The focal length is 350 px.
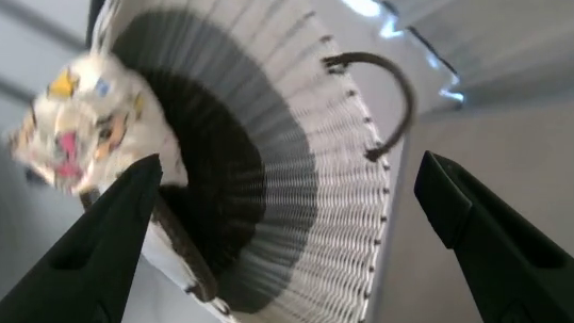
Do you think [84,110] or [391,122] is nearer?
[84,110]

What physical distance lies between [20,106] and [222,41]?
1.340 feet

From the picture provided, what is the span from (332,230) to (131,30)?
0.409 meters

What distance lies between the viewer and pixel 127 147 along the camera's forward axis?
0.210 meters

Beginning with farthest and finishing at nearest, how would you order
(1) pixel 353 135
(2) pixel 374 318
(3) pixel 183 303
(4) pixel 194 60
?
(2) pixel 374 318
(3) pixel 183 303
(4) pixel 194 60
(1) pixel 353 135

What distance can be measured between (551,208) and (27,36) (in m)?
1.176

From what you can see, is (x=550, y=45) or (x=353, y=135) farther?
(x=550, y=45)

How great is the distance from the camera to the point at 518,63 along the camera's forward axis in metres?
1.272

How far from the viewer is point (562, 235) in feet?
2.595

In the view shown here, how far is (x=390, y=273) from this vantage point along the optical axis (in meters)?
1.038

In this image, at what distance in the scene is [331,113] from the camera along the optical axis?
496 millimetres

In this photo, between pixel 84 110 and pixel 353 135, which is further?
pixel 353 135

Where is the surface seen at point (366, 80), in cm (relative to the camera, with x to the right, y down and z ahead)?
(25.6, -26.2, 114.4)

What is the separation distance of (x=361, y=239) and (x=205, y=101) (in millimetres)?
390

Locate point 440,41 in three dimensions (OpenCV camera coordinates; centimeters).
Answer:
(54.7, -43.2, 128.3)

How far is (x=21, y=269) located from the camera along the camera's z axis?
0.579m

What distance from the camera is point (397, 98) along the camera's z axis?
1229mm

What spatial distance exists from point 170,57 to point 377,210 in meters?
0.421

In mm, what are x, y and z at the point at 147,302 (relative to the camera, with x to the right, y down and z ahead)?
(-291, 293, 689)

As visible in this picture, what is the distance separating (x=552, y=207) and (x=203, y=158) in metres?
0.802

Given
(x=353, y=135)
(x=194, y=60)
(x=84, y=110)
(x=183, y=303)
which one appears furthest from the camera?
(x=183, y=303)

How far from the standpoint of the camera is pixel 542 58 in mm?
1221

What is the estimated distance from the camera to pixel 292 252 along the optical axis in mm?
564
